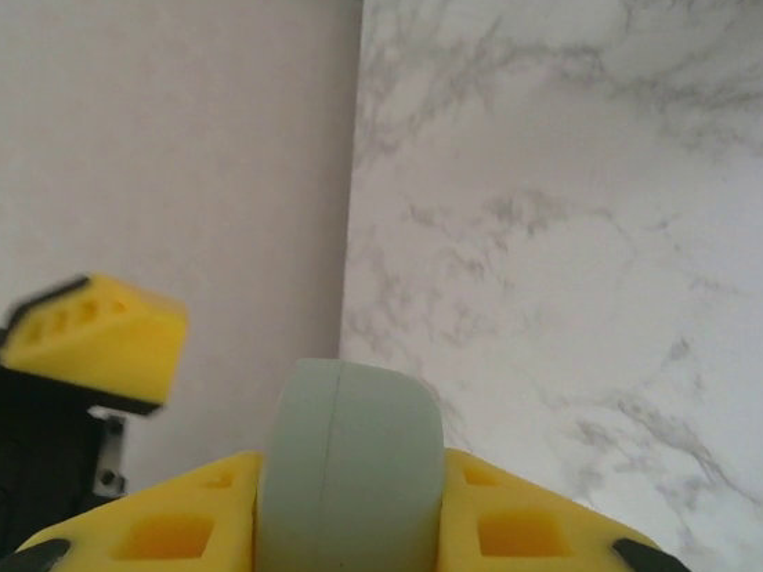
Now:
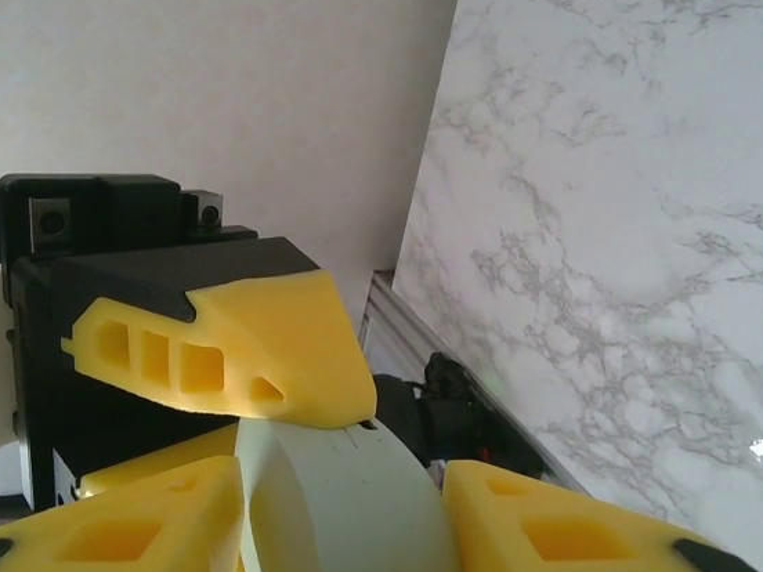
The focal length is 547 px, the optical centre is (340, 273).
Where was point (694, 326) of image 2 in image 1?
hidden
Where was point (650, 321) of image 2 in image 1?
hidden
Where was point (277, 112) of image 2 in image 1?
[191, 340]
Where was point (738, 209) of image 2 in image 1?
[602, 396]
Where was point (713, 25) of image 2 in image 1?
[538, 233]
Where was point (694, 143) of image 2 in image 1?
[551, 335]
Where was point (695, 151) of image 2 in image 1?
[554, 343]
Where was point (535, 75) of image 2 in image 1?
[417, 283]
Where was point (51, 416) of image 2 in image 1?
moved
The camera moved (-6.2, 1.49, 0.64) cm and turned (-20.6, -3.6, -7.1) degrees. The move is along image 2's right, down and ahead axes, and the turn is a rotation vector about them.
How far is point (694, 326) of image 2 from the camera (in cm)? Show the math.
Match in image 1: hidden, so can't triangulate
Depth by eye ≈ 35.3 cm
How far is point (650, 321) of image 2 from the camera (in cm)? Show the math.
Match in image 1: hidden, so can't triangulate
Depth by eye ≈ 38.4 cm
